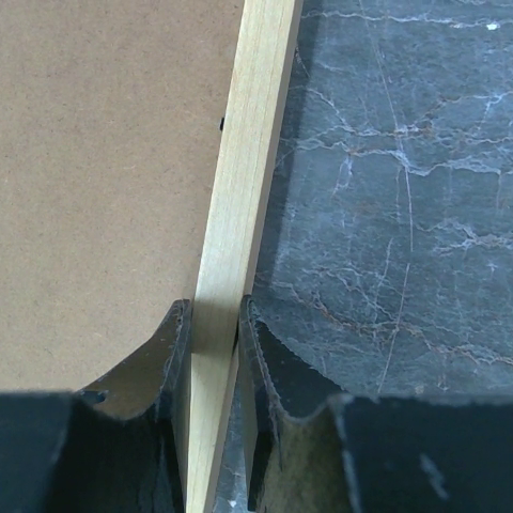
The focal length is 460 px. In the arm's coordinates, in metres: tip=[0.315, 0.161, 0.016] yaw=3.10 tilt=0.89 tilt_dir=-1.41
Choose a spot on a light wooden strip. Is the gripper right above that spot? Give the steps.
Light wooden strip: pixel (206, 432)
Where the gripper would land: (217, 310)
Offset right in the picture ≈ -0.003 m
Offset up in the picture ≈ -0.039 m
Picture right, in the arm's axes = (cos(yaw), sin(yaw)) = (cos(3.10), sin(3.10)) = (-0.999, 0.042)
Picture up, in the arm's axes = (-sin(yaw), cos(yaw)) = (-0.042, -0.999)
Move = offset right × picture right + offset up × picture up = -0.003 × (-0.999, 0.042) + (-0.039) × (-0.042, -0.999) = (0.005, 0.039) m
Target = tip + move = (0.315, 0.161) + (0.005, 0.039) = (0.320, 0.200) m
Distance to move = √(0.005² + 0.039²) = 0.039 m
Lined up (within 0.02 m)? 0.039 ≥ 0.02, so no
